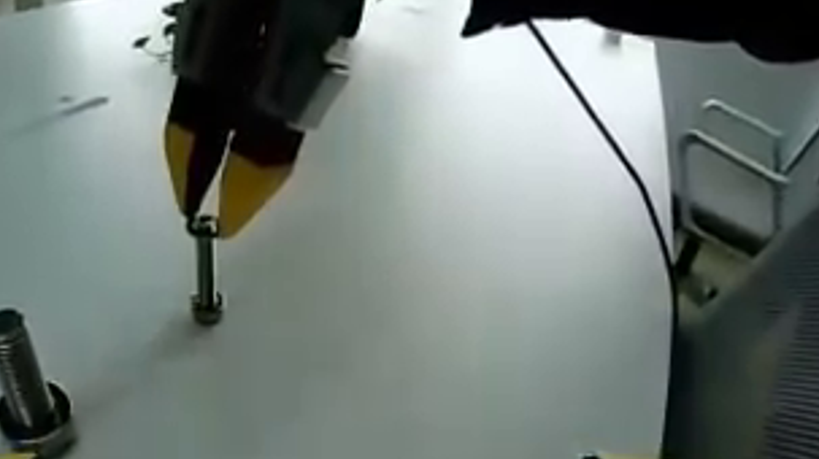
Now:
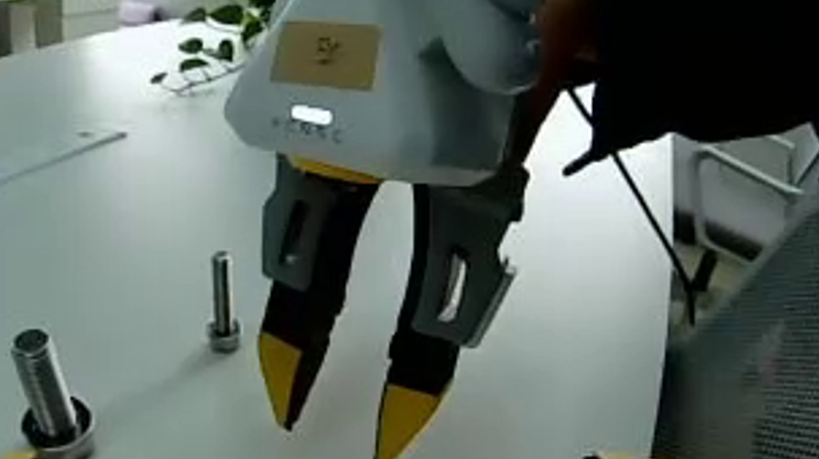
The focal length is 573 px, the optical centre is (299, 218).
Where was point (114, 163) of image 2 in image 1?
[94, 128]
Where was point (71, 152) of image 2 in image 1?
[50, 118]
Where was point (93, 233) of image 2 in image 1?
[71, 203]
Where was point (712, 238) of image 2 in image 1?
[698, 224]
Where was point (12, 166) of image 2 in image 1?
out of view
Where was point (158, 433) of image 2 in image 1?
[141, 420]
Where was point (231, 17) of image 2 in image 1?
out of view
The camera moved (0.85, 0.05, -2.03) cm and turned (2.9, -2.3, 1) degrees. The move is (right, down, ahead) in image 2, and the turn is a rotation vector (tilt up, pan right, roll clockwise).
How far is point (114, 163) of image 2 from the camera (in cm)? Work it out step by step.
Same point in image 1: (94, 128)
Lens distortion: too large to triangulate
Depth ≈ 55.8 cm
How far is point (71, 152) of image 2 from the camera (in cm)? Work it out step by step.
Same point in image 1: (50, 118)
Lens distortion: too large to triangulate
Depth ≈ 57.7 cm
